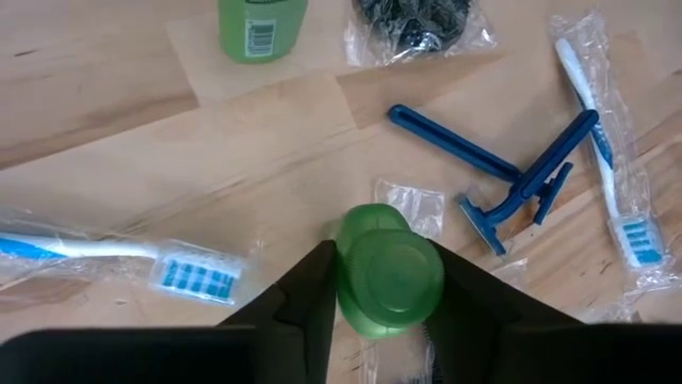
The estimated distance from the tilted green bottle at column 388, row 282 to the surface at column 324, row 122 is 11.8 cm.
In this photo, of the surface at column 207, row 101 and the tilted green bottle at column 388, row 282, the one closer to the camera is the tilted green bottle at column 388, row 282.
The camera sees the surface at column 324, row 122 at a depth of 18.0 cm.
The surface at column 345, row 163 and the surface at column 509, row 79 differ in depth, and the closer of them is the surface at column 345, row 163.
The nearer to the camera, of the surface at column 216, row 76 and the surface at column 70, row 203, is the surface at column 70, row 203.
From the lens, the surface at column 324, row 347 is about 8.0 cm away.
